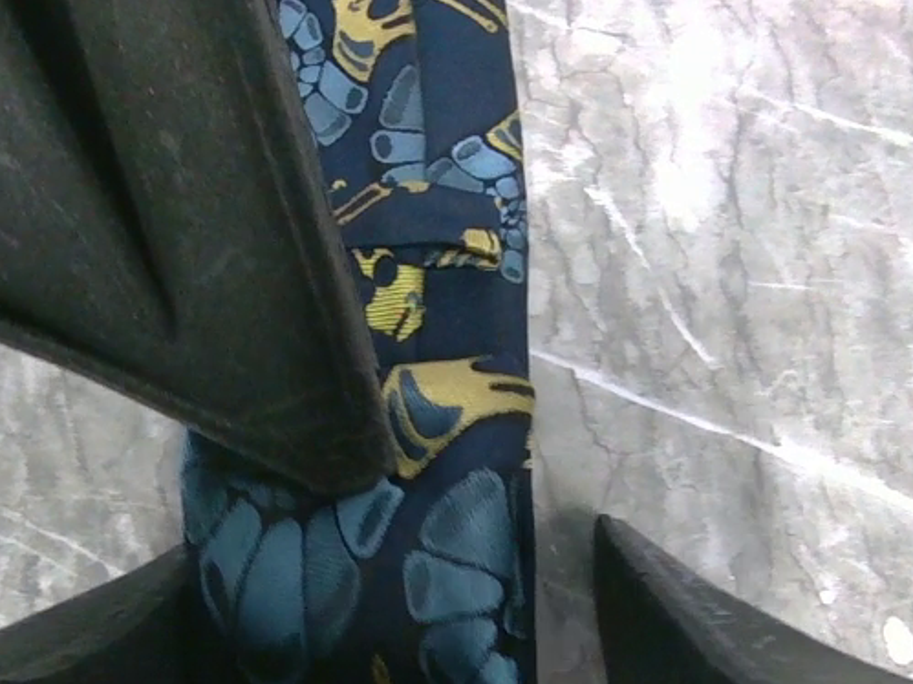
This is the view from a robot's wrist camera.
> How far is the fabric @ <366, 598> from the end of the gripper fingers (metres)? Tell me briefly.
From the fingertips, the distance to the fabric @ <366, 598> comes to 0.042 metres.
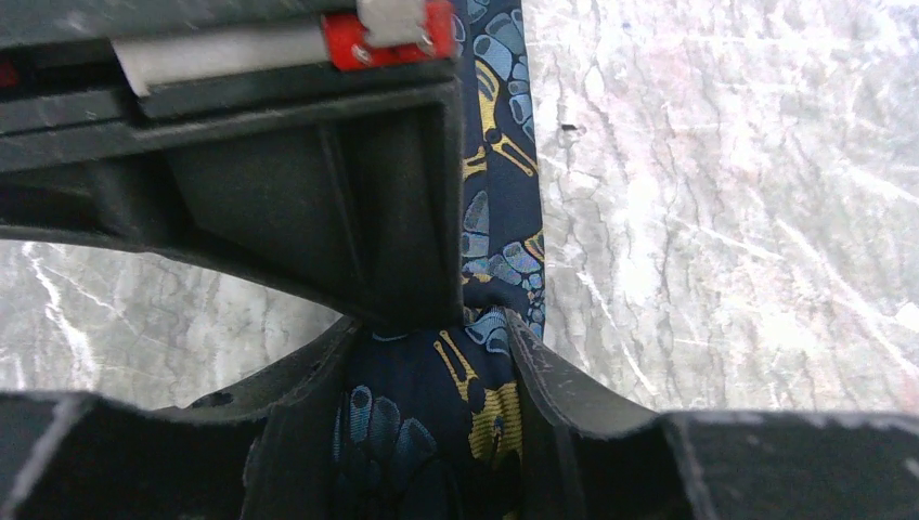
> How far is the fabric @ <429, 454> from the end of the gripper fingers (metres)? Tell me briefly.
From the fingertips, the distance to the fabric @ <429, 454> comes to 0.051 metres.
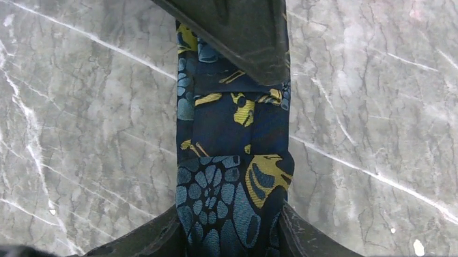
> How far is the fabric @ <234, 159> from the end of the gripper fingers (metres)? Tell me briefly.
From the fingertips, the distance to the fabric @ <234, 159> comes to 0.031 metres.
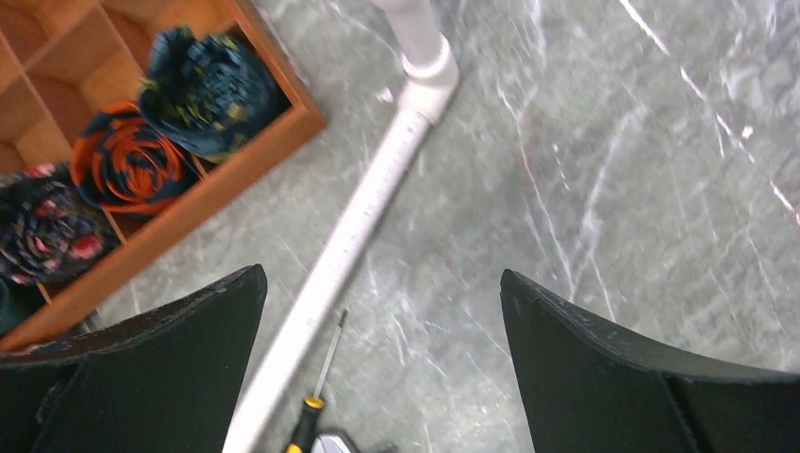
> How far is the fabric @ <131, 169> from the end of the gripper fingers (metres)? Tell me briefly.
From the fingertips, the distance to the fabric @ <131, 169> comes to 0.265 metres.
